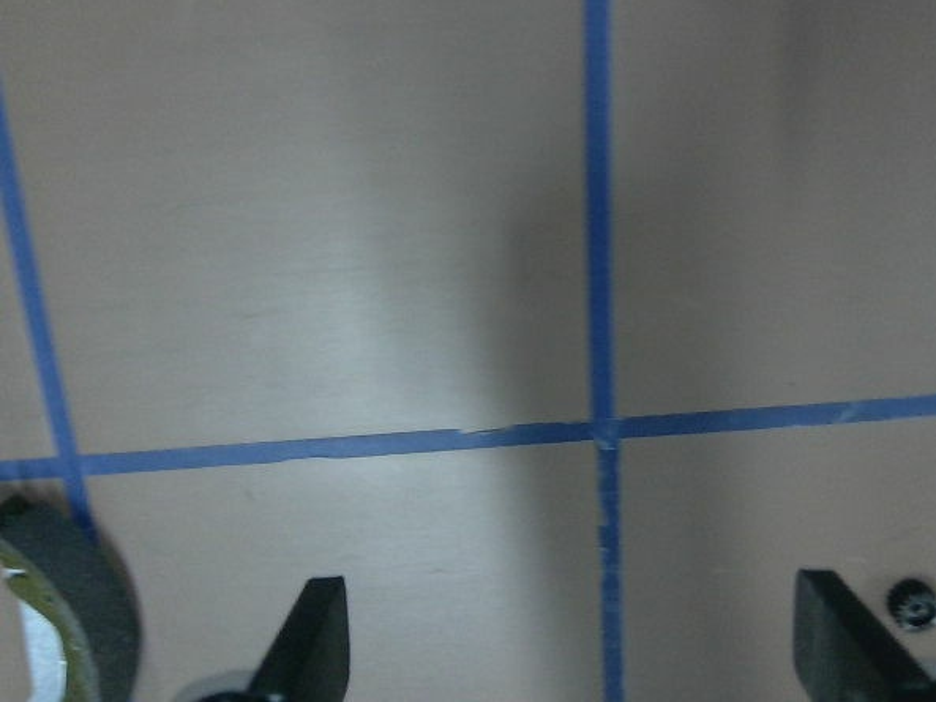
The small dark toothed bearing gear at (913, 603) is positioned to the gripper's right.
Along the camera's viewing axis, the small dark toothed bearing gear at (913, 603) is thirteen inches out.
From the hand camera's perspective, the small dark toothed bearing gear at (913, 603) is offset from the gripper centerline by three inches down.
